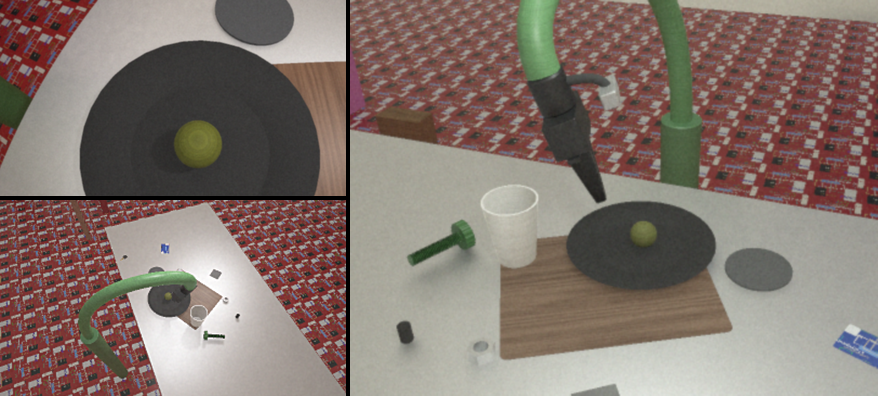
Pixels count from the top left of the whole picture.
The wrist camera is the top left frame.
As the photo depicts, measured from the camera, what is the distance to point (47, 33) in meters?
1.48

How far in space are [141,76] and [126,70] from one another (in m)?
0.02

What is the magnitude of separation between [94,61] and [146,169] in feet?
0.46

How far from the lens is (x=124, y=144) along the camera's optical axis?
0.26 meters

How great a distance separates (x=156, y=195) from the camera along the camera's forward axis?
0.781ft

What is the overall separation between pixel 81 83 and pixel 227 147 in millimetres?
177

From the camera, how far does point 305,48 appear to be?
28.5 cm

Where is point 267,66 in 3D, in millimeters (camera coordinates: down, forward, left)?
(-34, 265, -99)

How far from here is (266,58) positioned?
284 mm

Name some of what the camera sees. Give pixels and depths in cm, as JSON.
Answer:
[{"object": "coaster", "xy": [254, 14], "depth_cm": 30.3}, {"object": "plate", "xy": [225, 192], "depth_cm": 23.3}, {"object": "ball", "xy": [198, 144], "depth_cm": 21.0}]

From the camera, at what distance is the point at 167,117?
26.4 cm

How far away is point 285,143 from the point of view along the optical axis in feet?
0.78

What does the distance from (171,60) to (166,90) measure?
33mm

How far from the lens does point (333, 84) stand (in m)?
0.27

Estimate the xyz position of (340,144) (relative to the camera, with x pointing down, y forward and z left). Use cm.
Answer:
(4.9, 24.1, -18.0)
